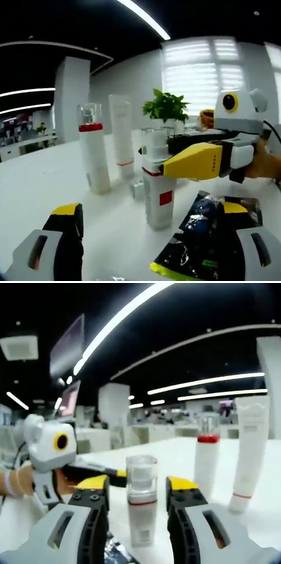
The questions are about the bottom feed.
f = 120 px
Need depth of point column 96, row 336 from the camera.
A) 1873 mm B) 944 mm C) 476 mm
A

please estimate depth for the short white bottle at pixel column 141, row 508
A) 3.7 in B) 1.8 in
A

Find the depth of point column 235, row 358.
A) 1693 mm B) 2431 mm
B

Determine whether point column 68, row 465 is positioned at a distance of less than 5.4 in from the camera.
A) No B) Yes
A

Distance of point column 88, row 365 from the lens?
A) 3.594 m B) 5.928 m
A

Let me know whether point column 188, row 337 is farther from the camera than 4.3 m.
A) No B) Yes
A

